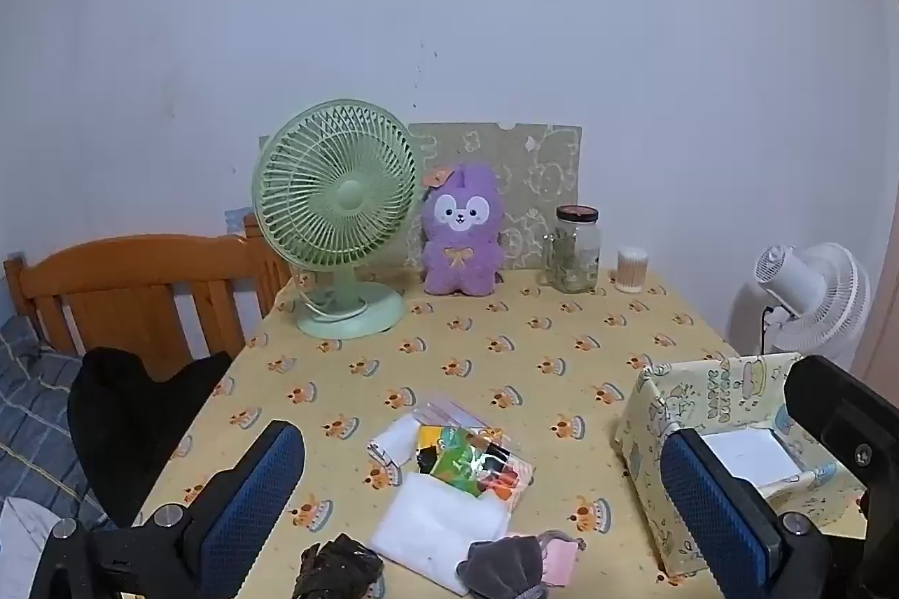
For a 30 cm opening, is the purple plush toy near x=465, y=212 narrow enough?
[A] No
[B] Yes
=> [B] Yes
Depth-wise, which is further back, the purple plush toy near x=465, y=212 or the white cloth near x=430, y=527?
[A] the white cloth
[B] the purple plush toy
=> [B] the purple plush toy
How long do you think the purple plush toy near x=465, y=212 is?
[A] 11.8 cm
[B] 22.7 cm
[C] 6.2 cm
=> [B] 22.7 cm
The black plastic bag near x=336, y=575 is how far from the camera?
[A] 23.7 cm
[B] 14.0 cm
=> [A] 23.7 cm
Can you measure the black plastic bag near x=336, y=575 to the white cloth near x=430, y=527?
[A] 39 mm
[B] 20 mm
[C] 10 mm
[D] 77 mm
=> [D] 77 mm
